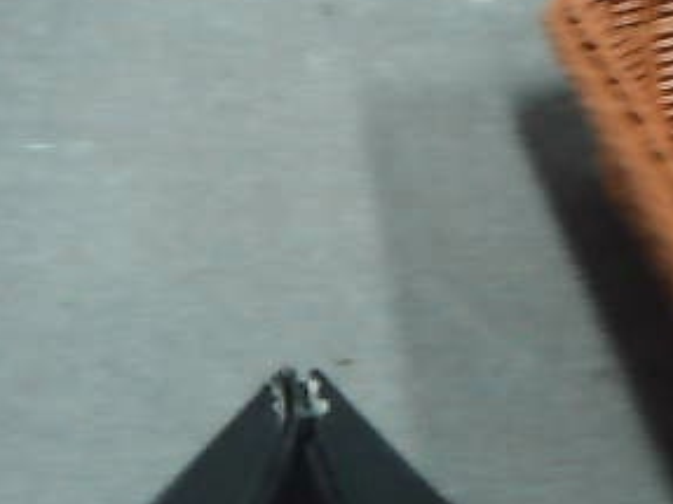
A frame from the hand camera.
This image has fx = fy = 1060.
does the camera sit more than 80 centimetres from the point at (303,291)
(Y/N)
N

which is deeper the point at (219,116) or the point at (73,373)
point at (219,116)

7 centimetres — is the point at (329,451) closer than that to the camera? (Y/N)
N

